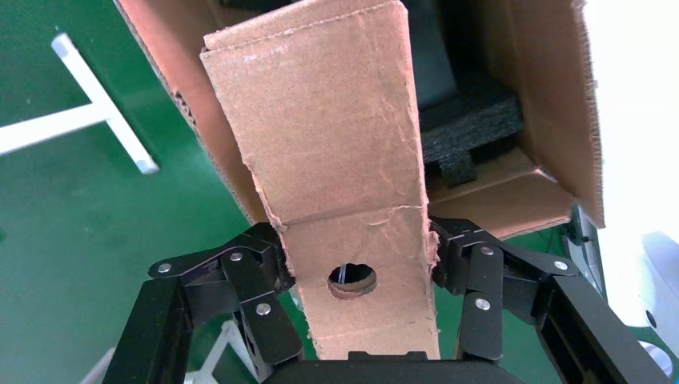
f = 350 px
Q1. Is distance camera to the point at (351, 246) smaller than 0.2 m?
A1. Yes.

Q2. How far into the scene is the point at (471, 192), counting from the camera?
A2. 0.385 m.

Q3. From where this photo was taken, how far away is the point at (466, 30)?
A3. 0.445 m.

Q4. What distance is the point at (519, 229) from the camera at?
A4. 0.294 m.

Q5. I'd like to know the distance between the point at (466, 30) and the point at (351, 246).
A5. 0.425 m.

